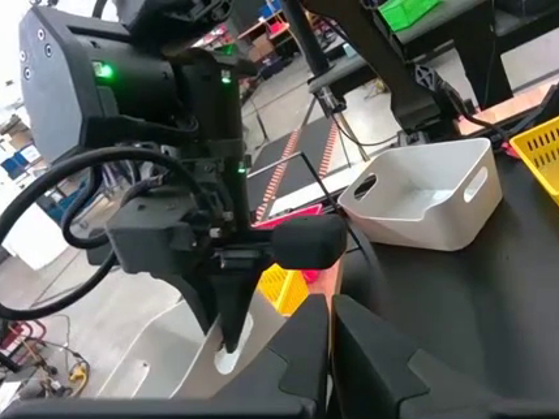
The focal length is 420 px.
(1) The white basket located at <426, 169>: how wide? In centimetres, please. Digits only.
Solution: 21.8
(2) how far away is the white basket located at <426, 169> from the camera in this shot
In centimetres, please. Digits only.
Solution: 65.5
